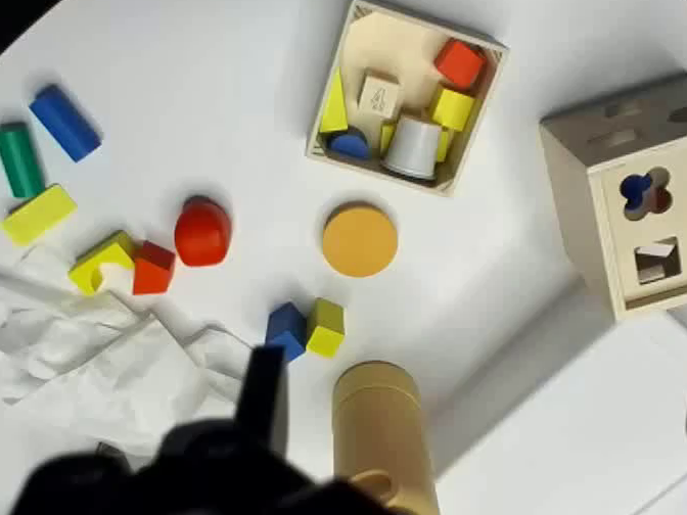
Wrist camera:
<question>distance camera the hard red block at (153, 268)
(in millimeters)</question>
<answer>691 millimetres.</answer>
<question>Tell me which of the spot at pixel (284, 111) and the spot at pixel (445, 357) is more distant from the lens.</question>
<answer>The spot at pixel (445, 357).</answer>
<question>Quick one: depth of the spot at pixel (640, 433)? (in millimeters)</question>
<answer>751 millimetres.</answer>
